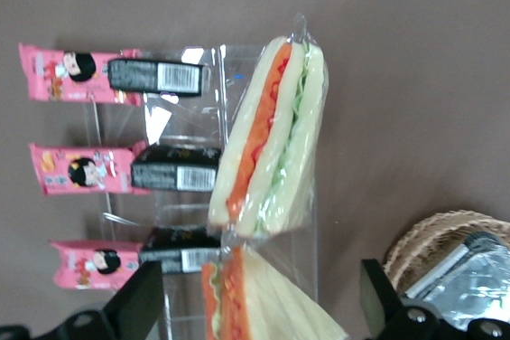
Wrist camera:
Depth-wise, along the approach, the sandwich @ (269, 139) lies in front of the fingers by 71 millimetres.
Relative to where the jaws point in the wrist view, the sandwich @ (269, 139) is 47 millimetres up.
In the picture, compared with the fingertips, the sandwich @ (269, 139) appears higher.
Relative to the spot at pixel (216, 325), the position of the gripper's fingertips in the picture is higher.
